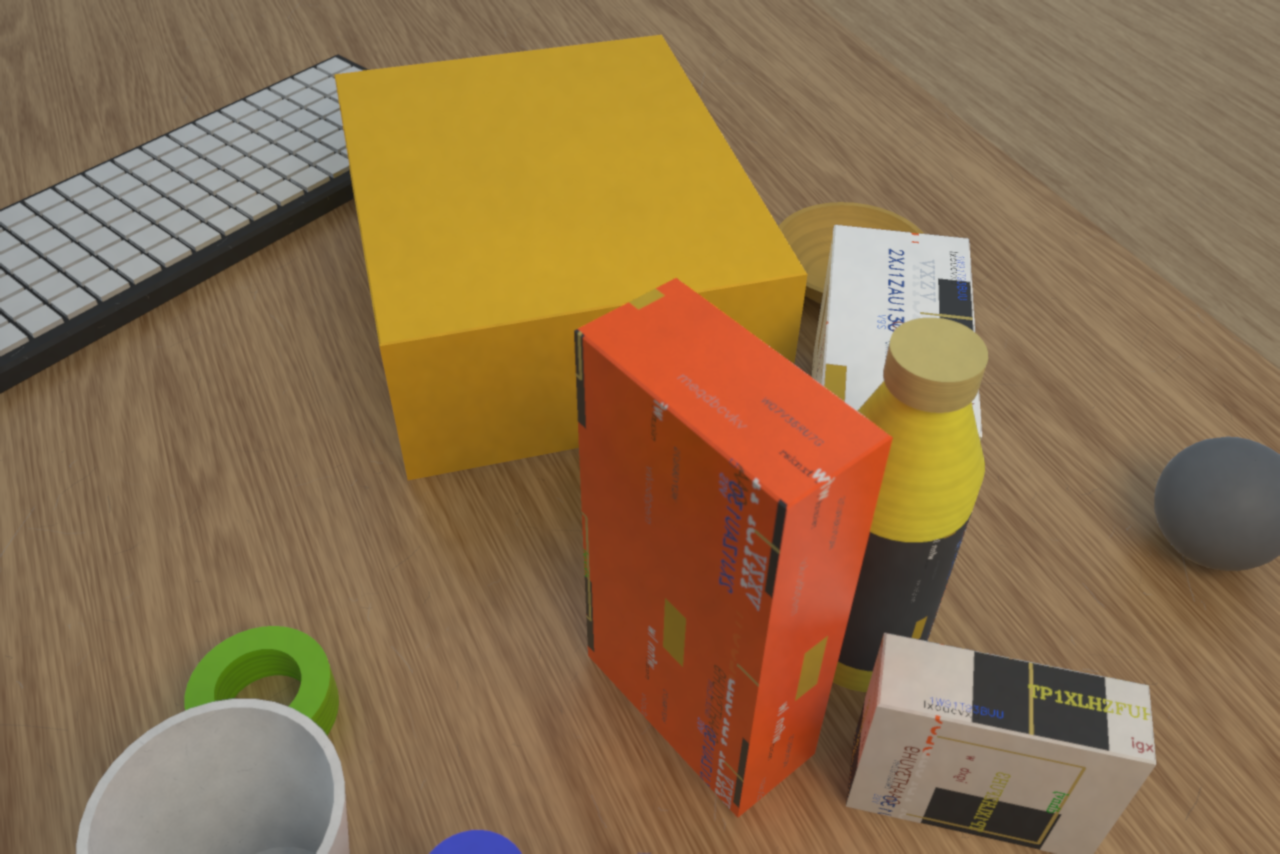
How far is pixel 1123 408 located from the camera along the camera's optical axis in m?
0.554

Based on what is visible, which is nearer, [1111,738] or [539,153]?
[1111,738]

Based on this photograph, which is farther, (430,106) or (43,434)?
(430,106)

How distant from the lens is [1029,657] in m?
0.453

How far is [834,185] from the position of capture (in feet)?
2.260

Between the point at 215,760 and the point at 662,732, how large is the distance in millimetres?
159

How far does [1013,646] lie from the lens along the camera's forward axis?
45.7 centimetres

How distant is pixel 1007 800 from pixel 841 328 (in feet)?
0.641

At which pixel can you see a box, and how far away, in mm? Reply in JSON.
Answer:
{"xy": [718, 533], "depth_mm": 315}

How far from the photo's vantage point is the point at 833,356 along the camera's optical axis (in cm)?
45.8

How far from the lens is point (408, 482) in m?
0.516

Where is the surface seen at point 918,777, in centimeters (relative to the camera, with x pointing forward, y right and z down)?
(38.1, 9.5, 12.0)

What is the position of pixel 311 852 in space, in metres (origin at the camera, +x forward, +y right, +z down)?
(0.390, -0.115, 0.149)

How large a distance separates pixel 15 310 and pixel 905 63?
6.546 ft

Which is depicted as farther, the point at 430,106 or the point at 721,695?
the point at 430,106

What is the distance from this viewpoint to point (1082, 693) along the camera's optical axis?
0.360m

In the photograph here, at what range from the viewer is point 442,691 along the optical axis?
17.31 inches

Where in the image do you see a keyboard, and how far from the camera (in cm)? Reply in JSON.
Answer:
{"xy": [167, 217], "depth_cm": 63.4}

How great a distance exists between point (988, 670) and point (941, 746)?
29mm
